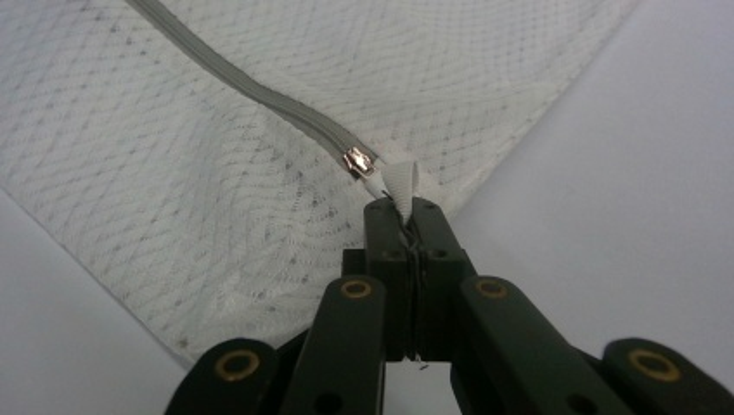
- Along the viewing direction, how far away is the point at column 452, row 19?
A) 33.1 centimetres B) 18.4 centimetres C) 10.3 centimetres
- B
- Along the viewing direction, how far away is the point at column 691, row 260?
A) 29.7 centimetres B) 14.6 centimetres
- B
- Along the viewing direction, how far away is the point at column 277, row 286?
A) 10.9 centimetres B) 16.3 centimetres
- A
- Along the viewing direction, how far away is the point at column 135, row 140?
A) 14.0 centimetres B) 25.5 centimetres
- A
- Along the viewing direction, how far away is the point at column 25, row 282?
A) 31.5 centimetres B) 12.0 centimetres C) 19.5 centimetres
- B
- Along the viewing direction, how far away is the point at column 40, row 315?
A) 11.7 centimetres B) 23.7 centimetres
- A
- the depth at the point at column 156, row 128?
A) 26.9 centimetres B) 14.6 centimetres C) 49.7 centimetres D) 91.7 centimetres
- B
